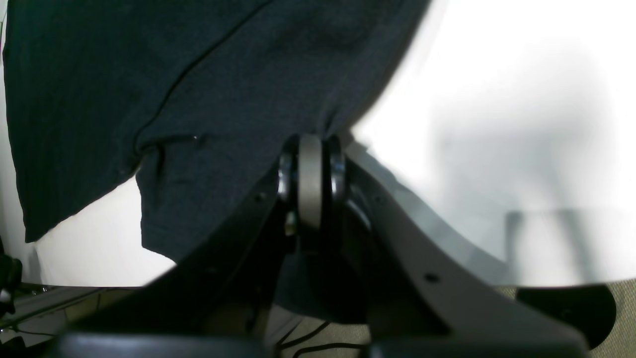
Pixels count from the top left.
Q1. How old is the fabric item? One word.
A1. Unknown

Q2. Checking: how far is the T-shirt seen at (198, 100) from my camera right now? Roughly is fine. Reply in plain English.
A2. Close to 16 centimeters.

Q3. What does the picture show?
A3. A dark garment lies spread on a shiny white surface, with a black gripper in front of it and cables below.

Q4. How far is the surface at (205, 312) away from the T-shirt seen at (198, 100)? Roughly is fine. Reply in plain English.
A4. Around 15 centimeters, point to point.

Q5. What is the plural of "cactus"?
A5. Cacti or cactuses

Q6. Find out if the surface at (231, 183) is farther than 7 centimeters from the camera
A6. yes

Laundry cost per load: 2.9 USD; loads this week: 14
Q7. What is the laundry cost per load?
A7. The laundry cost is 2.9 USD per load.

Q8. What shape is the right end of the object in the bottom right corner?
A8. Rounded

Q9. Which one's nearer, the surface at (289, 85) or the surface at (86, 281)? Reply in plain English.
A9. The surface at (289, 85) sits closer.

